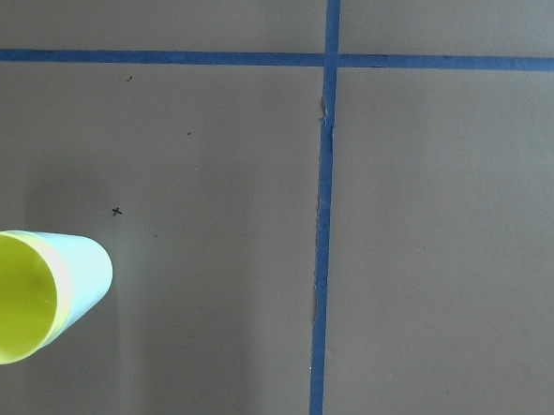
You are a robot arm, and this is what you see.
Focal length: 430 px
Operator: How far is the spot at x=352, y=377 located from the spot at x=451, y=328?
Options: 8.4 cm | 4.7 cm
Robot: 8.4 cm
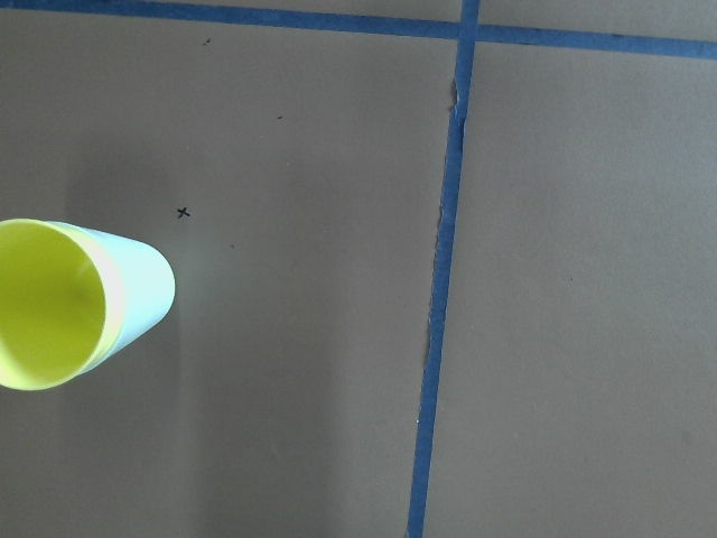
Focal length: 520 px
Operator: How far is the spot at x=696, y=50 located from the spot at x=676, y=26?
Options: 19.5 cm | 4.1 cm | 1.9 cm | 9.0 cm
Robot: 1.9 cm
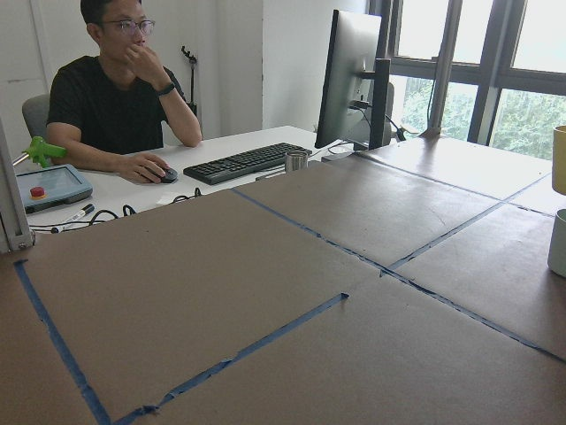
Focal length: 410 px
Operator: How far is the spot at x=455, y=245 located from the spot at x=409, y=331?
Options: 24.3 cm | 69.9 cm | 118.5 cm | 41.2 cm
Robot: 24.3 cm
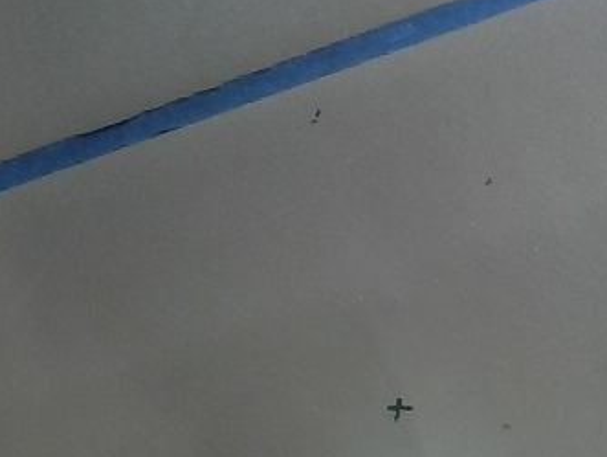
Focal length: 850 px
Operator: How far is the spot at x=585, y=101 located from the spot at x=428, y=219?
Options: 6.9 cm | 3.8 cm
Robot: 6.9 cm
